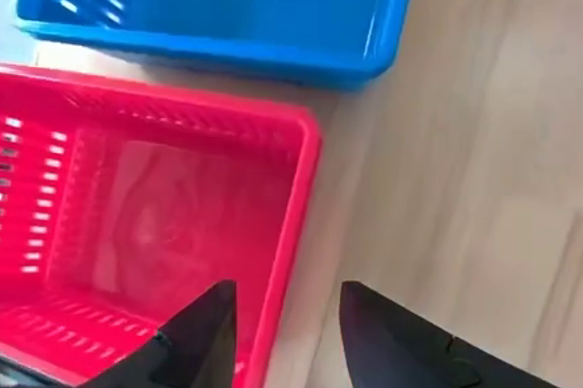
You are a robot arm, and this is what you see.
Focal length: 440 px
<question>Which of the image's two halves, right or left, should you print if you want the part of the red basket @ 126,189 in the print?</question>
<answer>Left.</answer>
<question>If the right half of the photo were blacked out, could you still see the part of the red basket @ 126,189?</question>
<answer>Yes.</answer>
